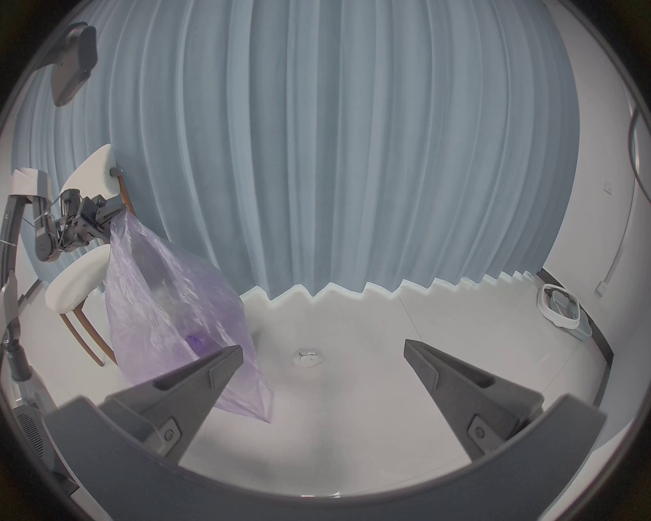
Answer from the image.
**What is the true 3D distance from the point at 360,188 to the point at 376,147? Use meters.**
0.145 m

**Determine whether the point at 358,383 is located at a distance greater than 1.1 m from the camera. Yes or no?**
No

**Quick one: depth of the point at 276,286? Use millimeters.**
783 mm

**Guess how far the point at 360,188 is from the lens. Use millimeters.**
565 mm

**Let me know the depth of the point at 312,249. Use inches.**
27.7 in

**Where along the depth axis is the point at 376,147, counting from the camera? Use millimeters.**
472 mm

